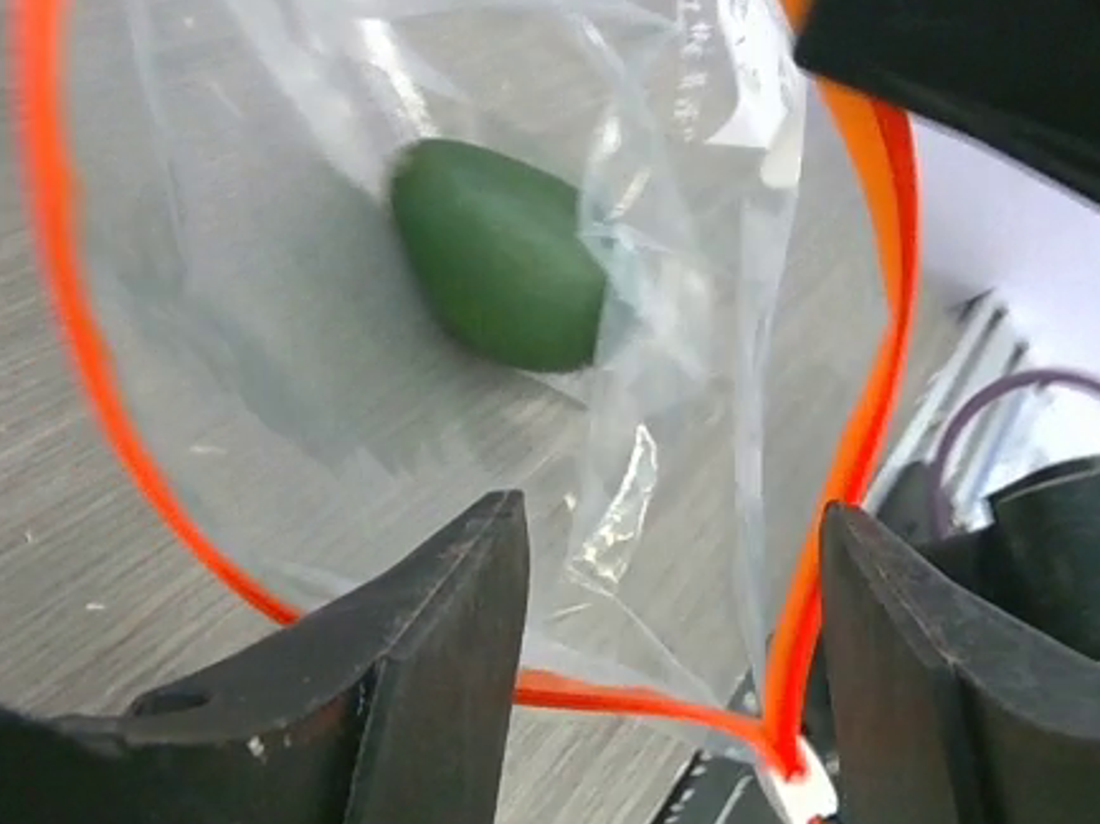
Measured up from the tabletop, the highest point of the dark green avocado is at 5 cm.
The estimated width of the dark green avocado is 5 cm.
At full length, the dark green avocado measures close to 8 cm.
